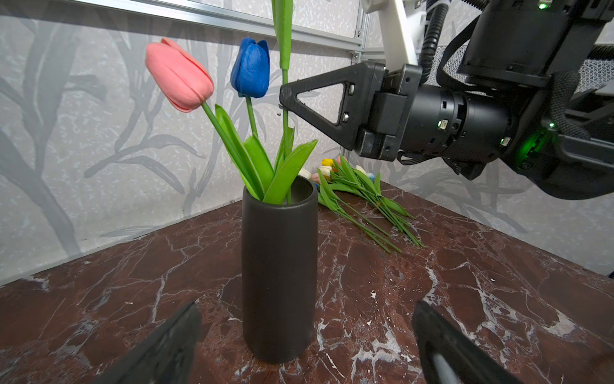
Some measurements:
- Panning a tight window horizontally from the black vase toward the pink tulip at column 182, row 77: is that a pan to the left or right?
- Left.
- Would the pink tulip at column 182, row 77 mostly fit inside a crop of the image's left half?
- Yes.
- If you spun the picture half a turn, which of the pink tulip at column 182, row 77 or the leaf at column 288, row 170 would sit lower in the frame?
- The pink tulip.
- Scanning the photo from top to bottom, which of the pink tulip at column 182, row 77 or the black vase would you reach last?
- The black vase.
